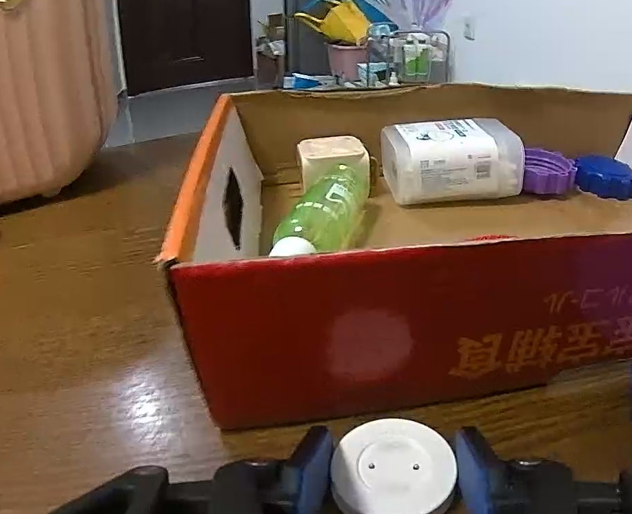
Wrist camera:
the spot at 60,498 camera depth = 15.7 cm
farther object (the spot at 369,107 | the spot at 116,419) = the spot at 369,107
viewer distance to the spot at 508,194 = 32.0 cm
distance from camera to the spot at 362,265 = 14.4 cm
nearest to cam (the spot at 616,40|the spot at 12,198) = the spot at 12,198
spatial distance the spot at 362,265 to the spot at 116,419 = 12.2 cm
